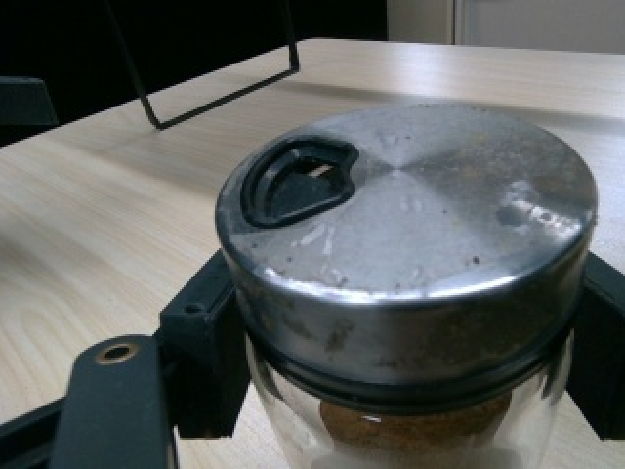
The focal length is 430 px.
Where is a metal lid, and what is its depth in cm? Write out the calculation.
Position in the image: (405, 217)
Endpoints: (230, 265), (588, 239)
Span in pixels = sqrt((588 - 230)**2 + (265 - 239)**2) = 359 px
True span ~ 3.9 cm
Depth = focal length * true span / span in pixels = 430 * 3.9 / 359 = 4.7 cm
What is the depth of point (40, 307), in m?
0.21
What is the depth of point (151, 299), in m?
0.21
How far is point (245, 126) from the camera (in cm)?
39.2
